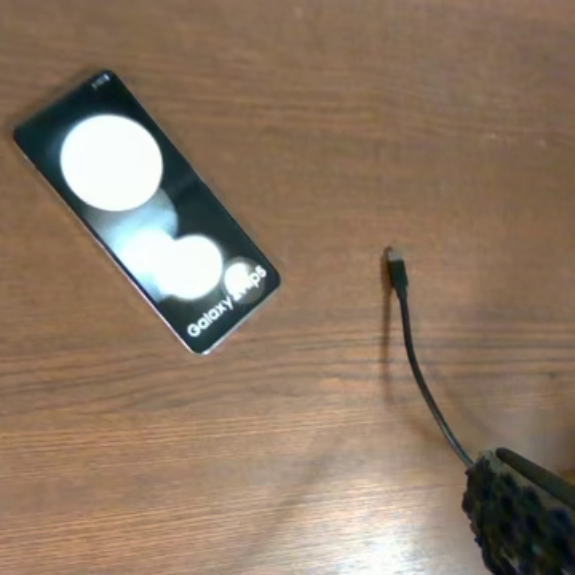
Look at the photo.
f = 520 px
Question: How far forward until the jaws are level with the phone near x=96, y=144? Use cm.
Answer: 23.0 centimeters

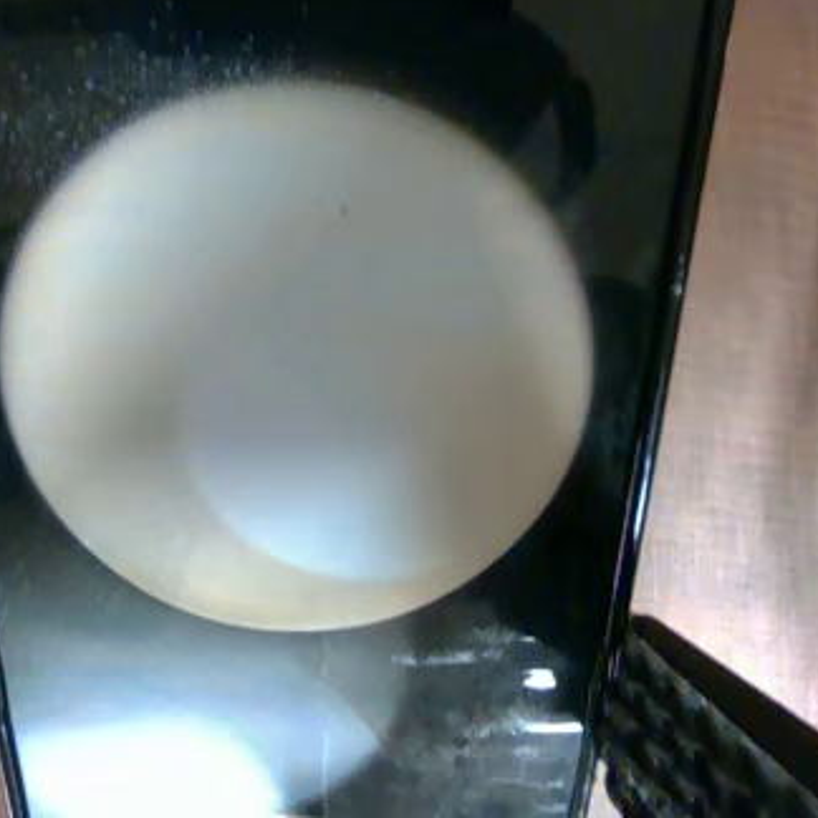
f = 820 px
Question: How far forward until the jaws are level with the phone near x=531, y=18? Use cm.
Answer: 0.5 centimeters

